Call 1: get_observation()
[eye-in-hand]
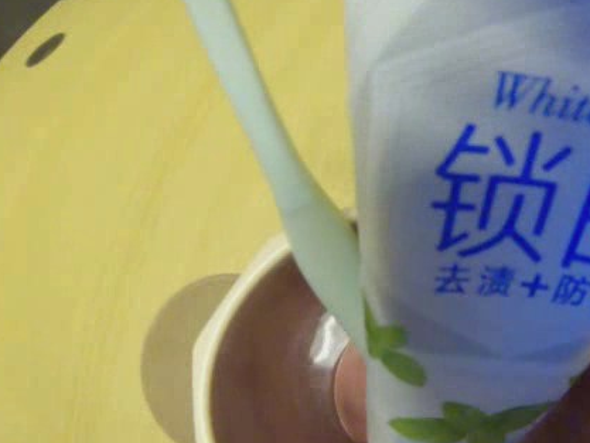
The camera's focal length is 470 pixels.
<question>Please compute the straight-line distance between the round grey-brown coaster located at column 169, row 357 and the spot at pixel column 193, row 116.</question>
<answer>They're about 0.16 m apart.</answer>
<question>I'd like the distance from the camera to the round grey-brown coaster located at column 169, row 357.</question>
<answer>Maybe 0.22 m.</answer>
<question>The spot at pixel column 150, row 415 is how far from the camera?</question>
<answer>Approximately 0.21 m.</answer>
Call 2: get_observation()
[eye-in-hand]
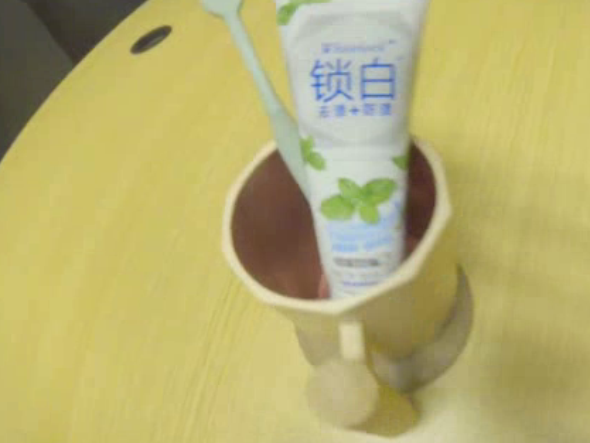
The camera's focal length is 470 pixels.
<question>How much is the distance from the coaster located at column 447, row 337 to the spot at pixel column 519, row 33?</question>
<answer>The distance is about 0.28 m.</answer>
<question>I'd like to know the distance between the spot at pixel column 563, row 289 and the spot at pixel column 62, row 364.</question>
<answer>approx 0.33 m</answer>
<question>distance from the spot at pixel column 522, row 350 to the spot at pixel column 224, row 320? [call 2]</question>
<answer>They're about 0.17 m apart.</answer>
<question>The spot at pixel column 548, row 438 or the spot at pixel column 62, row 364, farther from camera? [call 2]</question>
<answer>The spot at pixel column 62, row 364 lies farther out.</answer>
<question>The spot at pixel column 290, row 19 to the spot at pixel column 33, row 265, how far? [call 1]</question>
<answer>Approximately 0.25 m.</answer>
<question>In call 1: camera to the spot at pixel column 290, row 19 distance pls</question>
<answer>About 0.31 m.</answer>
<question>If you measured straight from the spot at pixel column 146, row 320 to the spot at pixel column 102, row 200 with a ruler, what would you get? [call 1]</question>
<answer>Approximately 0.10 m.</answer>
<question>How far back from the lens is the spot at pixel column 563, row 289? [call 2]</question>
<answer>Depth: 0.20 m.</answer>
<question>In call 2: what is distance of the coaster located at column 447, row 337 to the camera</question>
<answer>The coaster located at column 447, row 337 sits about 0.21 m away.</answer>
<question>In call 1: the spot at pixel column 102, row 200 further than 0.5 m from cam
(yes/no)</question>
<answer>no</answer>
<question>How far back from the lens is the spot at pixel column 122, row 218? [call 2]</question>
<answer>0.34 m or so.</answer>
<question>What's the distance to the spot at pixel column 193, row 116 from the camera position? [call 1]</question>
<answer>Around 0.28 m.</answer>
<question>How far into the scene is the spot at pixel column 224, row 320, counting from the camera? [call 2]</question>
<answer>Somewhere near 0.26 m.</answer>
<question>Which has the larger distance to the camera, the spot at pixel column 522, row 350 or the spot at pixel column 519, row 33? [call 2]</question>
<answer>The farther one is the spot at pixel column 519, row 33.</answer>
